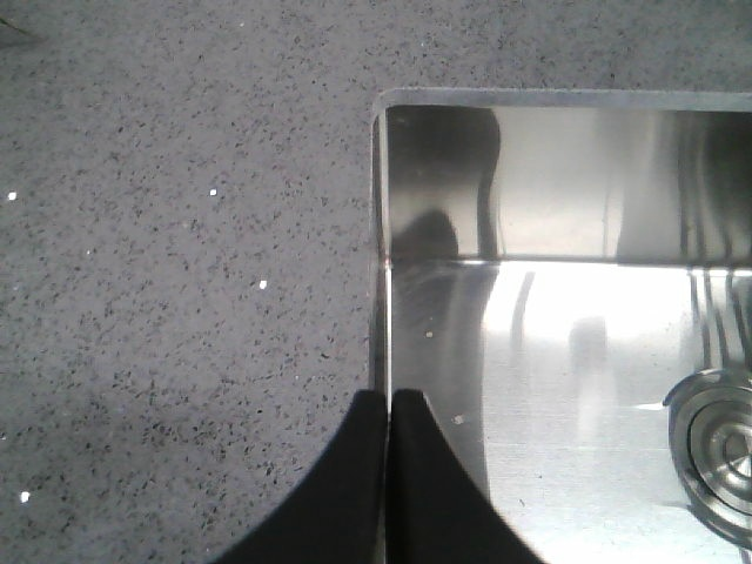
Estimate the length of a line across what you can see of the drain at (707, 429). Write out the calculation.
Physical span ≈ 12.9 cm
Edge pixels: (707, 370), (707, 525)
Span in pixels = 525 - 370 = 155 px
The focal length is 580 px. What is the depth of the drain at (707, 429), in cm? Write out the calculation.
Distance from the camera = focal length * physical span / span in pixels = 580 * 12.9 / 155 = 48.3 cm
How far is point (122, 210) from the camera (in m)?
0.303
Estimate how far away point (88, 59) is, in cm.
35.4
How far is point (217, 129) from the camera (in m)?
0.330
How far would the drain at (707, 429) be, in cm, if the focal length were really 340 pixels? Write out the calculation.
Distance from the camera = focal length * physical span / span in pixels = 340 * 12.9 / 155 = 28.3 cm
